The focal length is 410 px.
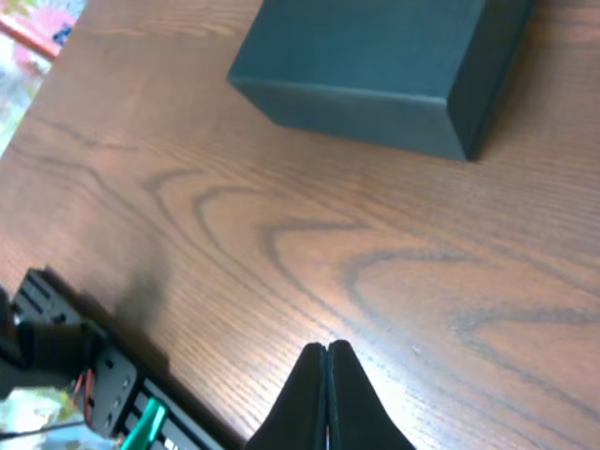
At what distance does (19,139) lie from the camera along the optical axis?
79.3cm

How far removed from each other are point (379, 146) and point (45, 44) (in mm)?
1059

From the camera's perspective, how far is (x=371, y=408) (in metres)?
0.06

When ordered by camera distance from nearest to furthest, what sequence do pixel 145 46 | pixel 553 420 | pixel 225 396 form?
pixel 553 420, pixel 225 396, pixel 145 46

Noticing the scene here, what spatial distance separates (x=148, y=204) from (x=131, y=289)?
0.10 metres

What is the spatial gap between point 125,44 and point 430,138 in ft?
1.97

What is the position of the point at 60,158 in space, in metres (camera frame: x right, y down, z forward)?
(-0.387, -0.109, 0.674)

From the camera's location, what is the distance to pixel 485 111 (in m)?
0.29

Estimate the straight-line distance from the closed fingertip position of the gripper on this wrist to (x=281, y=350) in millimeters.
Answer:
257

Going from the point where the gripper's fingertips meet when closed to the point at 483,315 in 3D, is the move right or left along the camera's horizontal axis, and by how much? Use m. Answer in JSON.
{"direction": "right", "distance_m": 0.118}

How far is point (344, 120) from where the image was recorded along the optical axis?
0.33 meters

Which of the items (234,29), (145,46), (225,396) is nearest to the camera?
(225,396)

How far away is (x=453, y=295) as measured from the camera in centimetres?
28.0

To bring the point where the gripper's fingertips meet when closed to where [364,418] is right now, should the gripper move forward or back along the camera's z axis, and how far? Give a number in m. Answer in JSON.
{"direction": "back", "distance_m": 0.035}

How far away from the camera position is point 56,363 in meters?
0.39

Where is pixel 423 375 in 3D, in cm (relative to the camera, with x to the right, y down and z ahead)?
(8.5, 10.3, 27.4)

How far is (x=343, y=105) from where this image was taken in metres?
0.29

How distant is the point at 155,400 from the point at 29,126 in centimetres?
66.2

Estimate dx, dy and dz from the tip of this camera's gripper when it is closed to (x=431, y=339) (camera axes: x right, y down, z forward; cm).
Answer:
(8.7, 4.5, 18.3)

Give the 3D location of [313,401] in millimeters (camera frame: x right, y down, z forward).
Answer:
(2, 29, 66)

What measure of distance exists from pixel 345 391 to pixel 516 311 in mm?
231

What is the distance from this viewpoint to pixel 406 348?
286 mm

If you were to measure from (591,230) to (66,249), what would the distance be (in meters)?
0.60

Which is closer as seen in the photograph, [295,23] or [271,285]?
[295,23]

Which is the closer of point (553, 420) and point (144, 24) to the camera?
point (553, 420)

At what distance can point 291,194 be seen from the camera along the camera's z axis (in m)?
0.39

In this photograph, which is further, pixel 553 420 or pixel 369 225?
pixel 369 225
